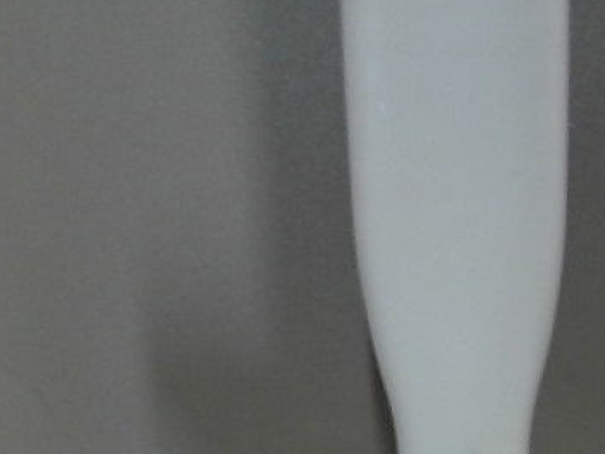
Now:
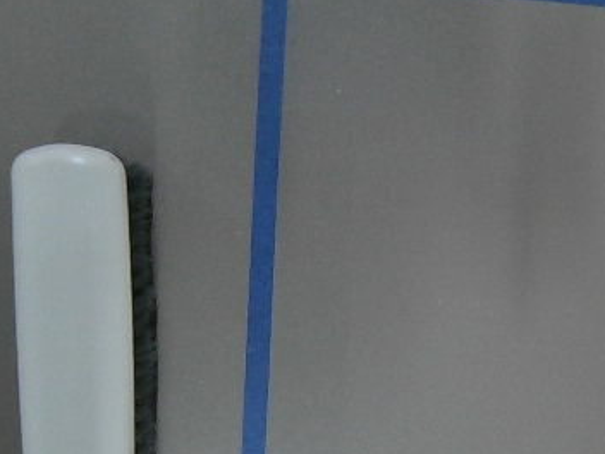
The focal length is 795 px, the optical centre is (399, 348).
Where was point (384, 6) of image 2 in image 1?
out of view
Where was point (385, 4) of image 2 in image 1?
out of view
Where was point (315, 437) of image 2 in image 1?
out of view
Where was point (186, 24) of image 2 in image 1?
out of view
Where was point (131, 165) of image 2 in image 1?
out of view
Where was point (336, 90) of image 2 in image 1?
out of view
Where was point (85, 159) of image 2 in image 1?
out of view
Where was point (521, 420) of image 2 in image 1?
out of view
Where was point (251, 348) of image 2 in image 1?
out of view
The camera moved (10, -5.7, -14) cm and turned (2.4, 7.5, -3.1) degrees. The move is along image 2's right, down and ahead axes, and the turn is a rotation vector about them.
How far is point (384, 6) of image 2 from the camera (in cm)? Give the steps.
Same point in image 1: out of view, so can't triangulate
Depth by eye ~ 32.2 cm
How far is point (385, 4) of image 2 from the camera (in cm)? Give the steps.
Same point in image 1: out of view, so can't triangulate
Depth by eye ~ 32.2 cm
